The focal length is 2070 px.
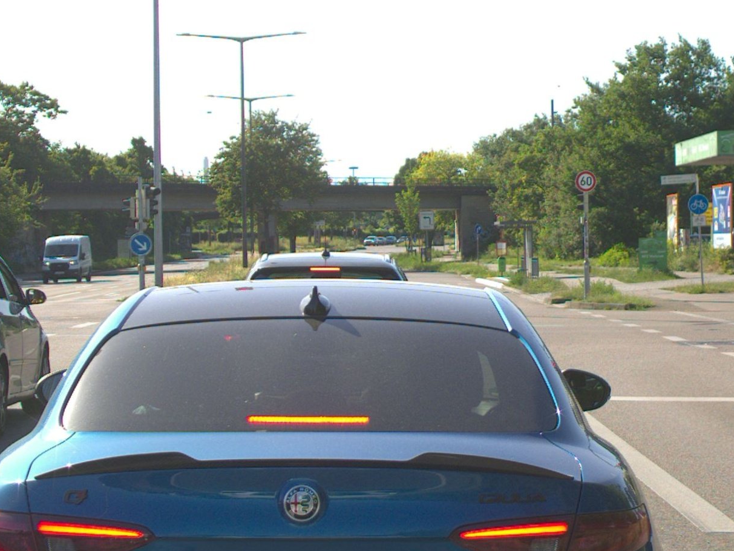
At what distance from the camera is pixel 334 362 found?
16.8ft

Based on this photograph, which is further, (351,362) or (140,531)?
(351,362)

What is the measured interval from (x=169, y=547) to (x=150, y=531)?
55 mm

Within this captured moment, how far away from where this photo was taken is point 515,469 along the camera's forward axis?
4904 millimetres

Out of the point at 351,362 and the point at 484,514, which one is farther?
the point at 351,362

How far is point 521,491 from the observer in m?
4.65

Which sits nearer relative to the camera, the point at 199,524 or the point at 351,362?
the point at 199,524

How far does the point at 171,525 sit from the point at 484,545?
2.27 ft

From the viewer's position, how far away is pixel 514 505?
182 inches

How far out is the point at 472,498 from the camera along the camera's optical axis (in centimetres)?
458

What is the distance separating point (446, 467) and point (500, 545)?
0.80ft

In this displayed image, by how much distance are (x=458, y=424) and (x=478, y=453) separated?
23 cm

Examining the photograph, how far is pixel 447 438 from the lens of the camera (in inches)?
190

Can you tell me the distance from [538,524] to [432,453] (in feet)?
1.10

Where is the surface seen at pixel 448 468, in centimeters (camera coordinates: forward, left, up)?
(481, -19, -45)

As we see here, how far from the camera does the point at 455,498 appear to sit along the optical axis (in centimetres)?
457

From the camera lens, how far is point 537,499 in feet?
15.1

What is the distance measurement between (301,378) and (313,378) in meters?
0.07

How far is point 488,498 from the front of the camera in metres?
4.58

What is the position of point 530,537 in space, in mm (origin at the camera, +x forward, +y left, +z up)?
(4608, -365, -579)

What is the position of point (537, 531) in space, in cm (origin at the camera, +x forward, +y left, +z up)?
(462, -38, -57)
